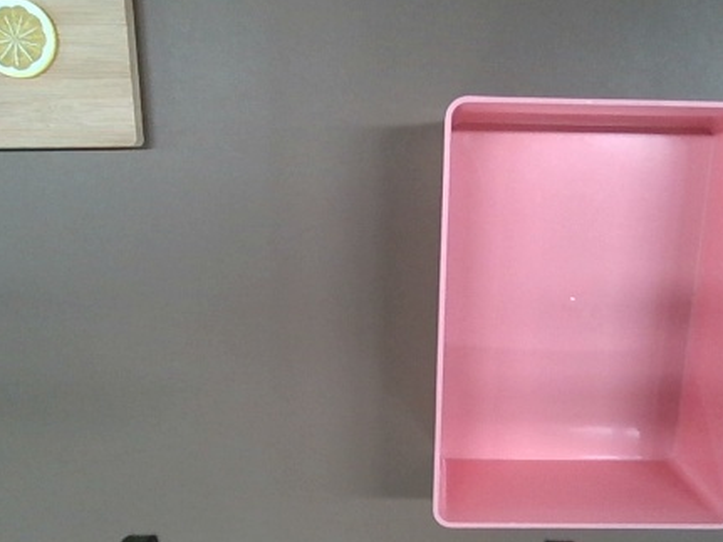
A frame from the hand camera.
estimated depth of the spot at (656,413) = 57.0 cm
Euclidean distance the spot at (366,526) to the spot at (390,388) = 14.0 cm
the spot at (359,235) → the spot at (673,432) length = 33.9 cm
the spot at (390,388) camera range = 57.9 cm
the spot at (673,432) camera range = 57.2 cm
